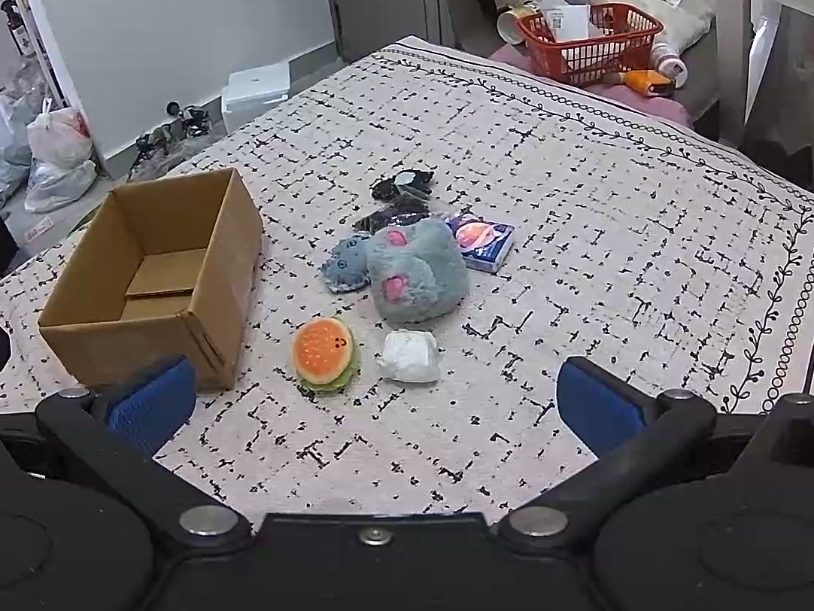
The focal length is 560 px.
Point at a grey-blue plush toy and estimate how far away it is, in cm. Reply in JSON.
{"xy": [415, 265], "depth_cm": 41.7}
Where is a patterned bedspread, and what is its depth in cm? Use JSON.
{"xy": [661, 259], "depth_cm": 46.0}
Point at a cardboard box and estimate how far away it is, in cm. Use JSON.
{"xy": [160, 275], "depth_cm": 55.6}
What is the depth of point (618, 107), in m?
0.653
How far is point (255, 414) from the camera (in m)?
0.410
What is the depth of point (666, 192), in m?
0.528
